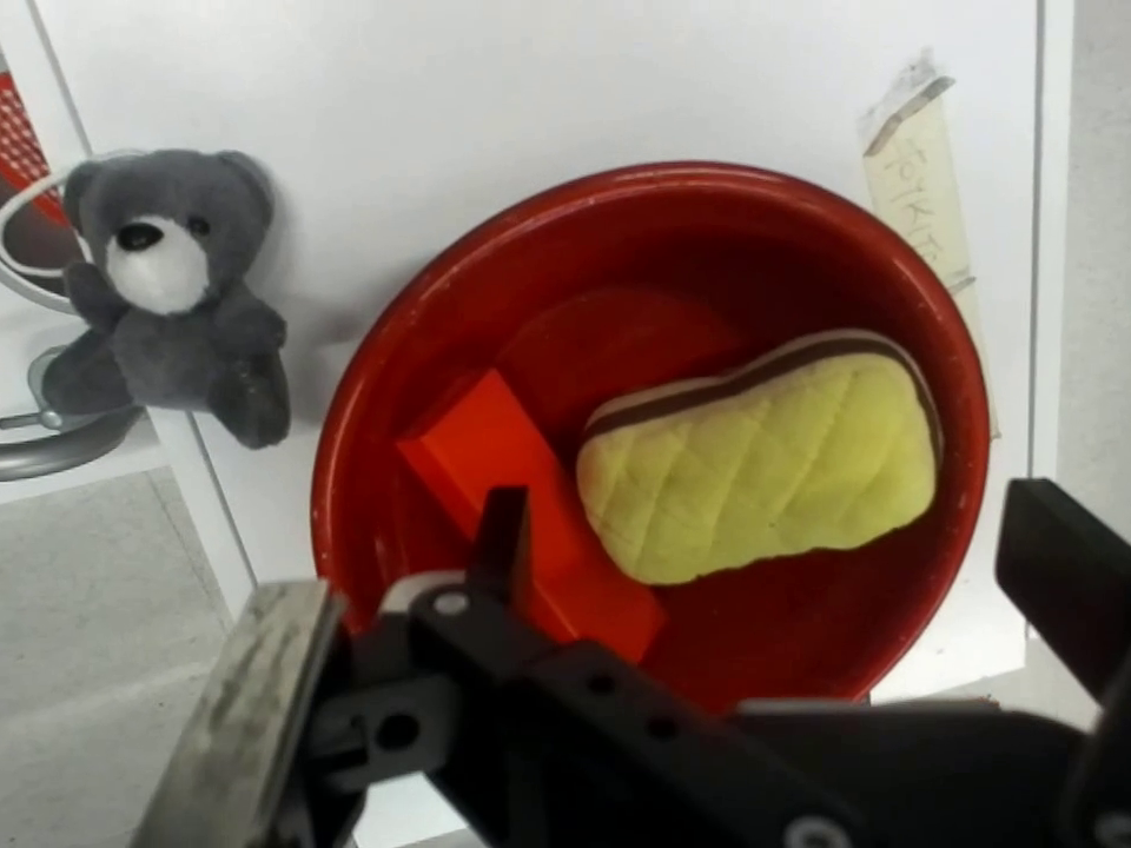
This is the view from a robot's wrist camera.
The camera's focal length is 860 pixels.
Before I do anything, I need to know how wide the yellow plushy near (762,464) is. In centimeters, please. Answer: Around 4.7 centimeters.
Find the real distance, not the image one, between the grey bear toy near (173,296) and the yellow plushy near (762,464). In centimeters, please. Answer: Around 12.9 centimeters.
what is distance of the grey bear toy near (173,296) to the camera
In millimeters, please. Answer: Around 175 millimeters.
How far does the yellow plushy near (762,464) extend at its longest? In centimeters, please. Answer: Around 8.6 centimeters.
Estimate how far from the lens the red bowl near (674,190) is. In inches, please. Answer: Around 6.9 inches.
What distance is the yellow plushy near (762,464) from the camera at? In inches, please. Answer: Around 7.7 inches.
